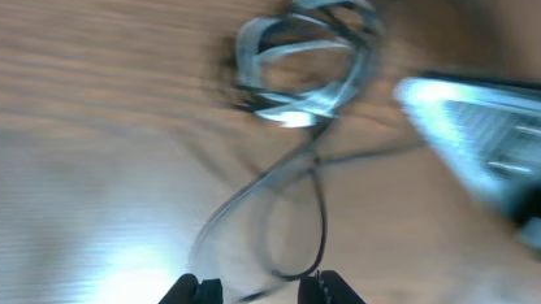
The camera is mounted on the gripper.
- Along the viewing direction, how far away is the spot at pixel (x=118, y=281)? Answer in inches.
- 14.2 in
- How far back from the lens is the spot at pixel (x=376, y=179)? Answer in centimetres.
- 43.4 cm
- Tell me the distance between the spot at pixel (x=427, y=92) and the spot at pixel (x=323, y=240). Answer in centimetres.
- 23.9 cm
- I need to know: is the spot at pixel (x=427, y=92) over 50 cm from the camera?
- No
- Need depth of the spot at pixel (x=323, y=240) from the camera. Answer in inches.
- 16.6 in
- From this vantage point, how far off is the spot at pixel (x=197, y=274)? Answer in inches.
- 15.1 in
